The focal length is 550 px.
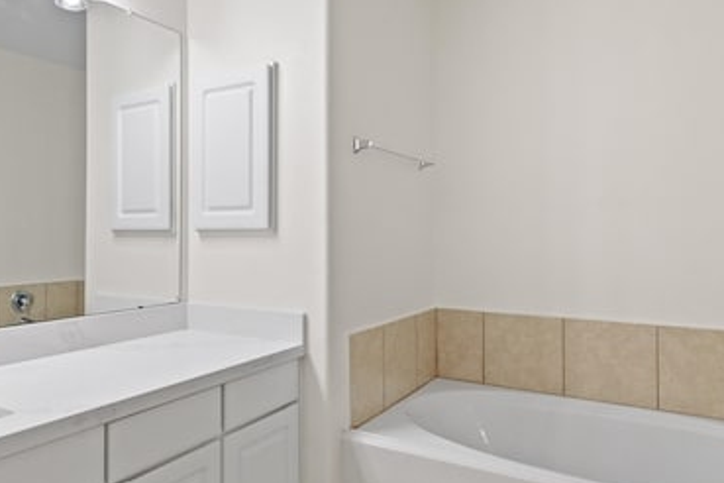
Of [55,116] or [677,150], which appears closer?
[55,116]

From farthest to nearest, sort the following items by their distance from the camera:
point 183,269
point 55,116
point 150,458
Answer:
point 183,269 > point 55,116 > point 150,458

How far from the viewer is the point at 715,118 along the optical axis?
7.12ft

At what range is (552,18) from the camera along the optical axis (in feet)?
8.02

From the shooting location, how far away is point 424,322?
8.42ft

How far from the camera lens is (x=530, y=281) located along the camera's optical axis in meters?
2.51

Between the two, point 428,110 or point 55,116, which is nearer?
point 55,116

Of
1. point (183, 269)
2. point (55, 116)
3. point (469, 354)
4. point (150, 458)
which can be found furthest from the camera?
point (469, 354)

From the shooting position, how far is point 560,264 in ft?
8.02

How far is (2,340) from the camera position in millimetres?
1528

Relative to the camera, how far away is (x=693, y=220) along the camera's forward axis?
7.25ft

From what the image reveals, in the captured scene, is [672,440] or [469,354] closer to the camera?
[672,440]

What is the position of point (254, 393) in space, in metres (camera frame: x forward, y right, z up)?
(1.67, -0.33, -0.46)

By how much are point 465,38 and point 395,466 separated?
1.89 m

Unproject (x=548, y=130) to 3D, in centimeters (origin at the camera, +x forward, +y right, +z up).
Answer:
(246, 79, 48)

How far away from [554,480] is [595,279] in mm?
987

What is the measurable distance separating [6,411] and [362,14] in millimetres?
1689

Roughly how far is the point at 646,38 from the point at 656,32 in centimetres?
4

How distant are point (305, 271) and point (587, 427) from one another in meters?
1.30

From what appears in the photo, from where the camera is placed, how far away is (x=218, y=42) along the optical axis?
2051mm

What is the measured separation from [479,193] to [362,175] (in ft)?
2.51

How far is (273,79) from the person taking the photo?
192 centimetres

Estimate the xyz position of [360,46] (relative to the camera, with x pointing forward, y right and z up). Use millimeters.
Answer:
(2031, -14, 714)
